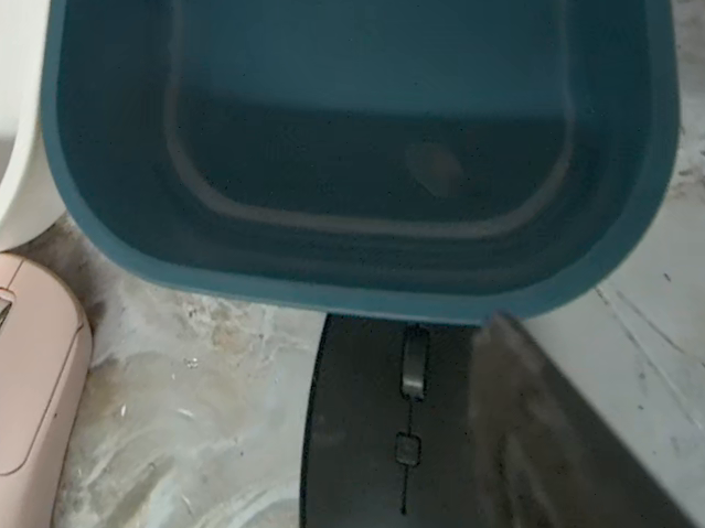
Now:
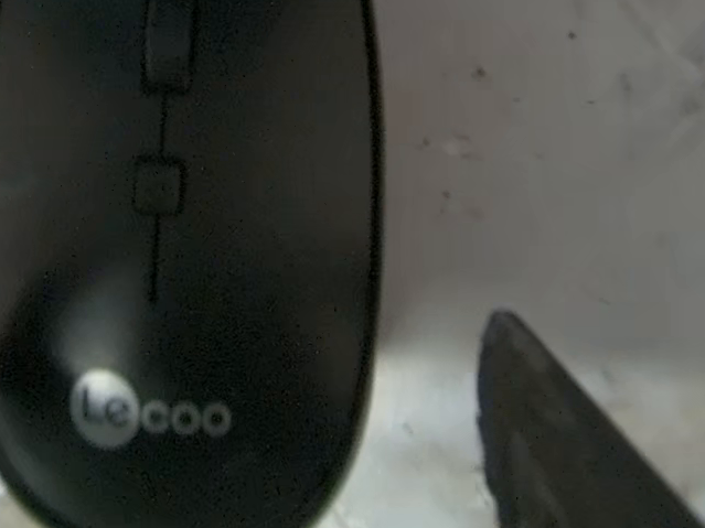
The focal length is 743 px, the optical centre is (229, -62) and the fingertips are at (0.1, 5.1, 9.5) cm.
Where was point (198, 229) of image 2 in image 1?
[428, 477]
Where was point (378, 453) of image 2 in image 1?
out of view
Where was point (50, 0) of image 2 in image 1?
[352, 340]
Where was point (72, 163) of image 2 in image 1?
[362, 430]
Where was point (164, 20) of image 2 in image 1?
[411, 361]
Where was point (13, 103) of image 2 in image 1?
[331, 392]
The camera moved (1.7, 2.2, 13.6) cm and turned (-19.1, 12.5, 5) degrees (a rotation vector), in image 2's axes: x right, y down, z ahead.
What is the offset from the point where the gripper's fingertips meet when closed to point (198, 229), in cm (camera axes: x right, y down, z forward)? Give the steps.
Match in image 1: (428, 477)
Lens distortion: small, but non-square pixels can throw off triangulation
Estimated depth: about 9.5 cm
Right of the camera: about -0.4 cm
Down from the camera: about 3.5 cm
From the fingertips = (right, down, depth) - fingertips = (-0.4, 3.5, 9.5) - (0.1, 5.1, 9.5) = (-0.5, -1.6, 0.0) cm
Between the fingers? maybe
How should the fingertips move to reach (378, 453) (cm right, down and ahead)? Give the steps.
Match in image 1: out of view, so can't triangulate
Estimated depth: about 12.1 cm
Right of the camera: about 2.4 cm
Down from the camera: about 7.9 cm
From the fingertips = (right, down, depth) - fingertips = (2.4, 7.9, 12.1) - (0.1, 5.1, 9.5) = (2.3, 2.8, 2.6) cm
Between the fingers? no
